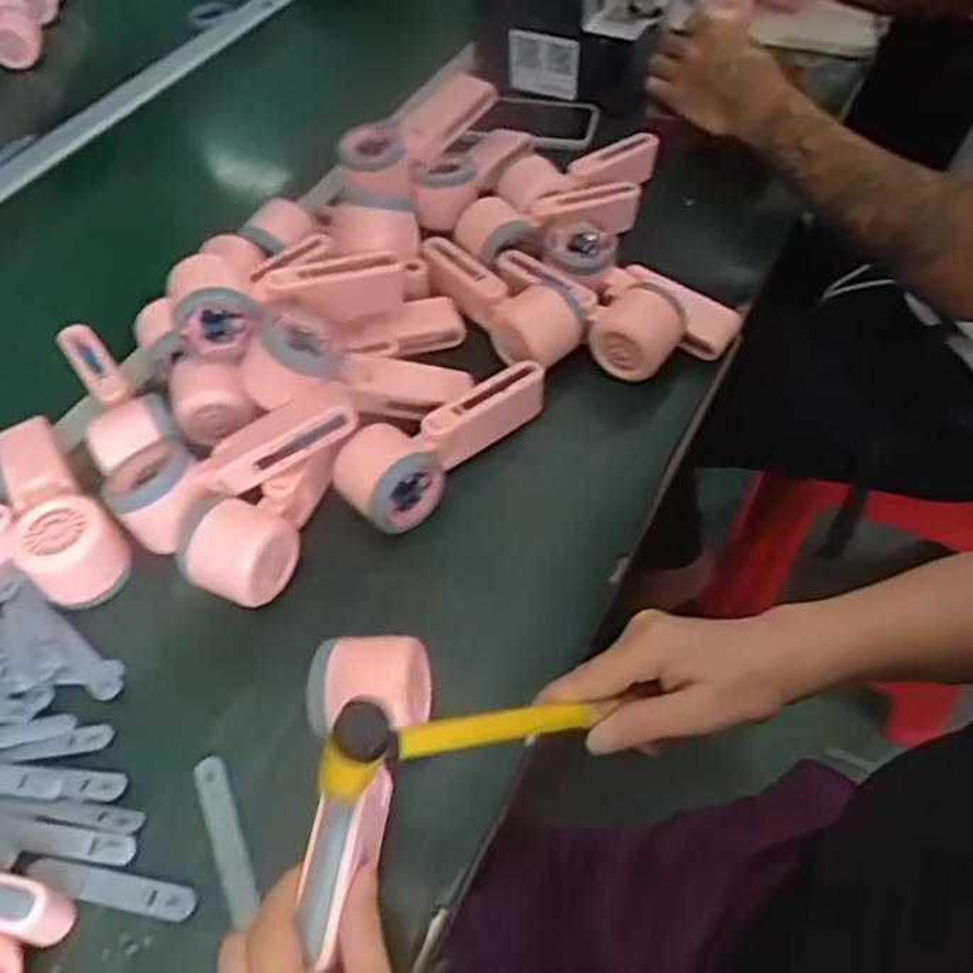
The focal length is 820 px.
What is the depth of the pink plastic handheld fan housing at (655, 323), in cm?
63.0
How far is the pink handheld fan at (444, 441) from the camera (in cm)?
58.4
